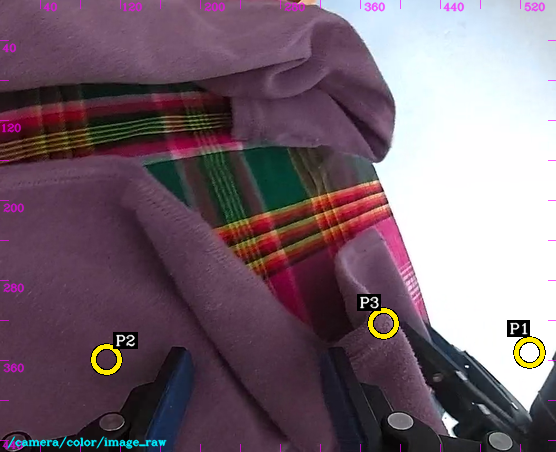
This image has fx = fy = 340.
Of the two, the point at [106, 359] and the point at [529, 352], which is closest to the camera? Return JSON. {"answer": "point at [106, 359]"}
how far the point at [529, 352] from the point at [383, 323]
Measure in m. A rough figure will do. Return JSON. {"answer_m": 1.03}
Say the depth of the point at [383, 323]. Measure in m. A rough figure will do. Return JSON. {"answer_m": 0.16}
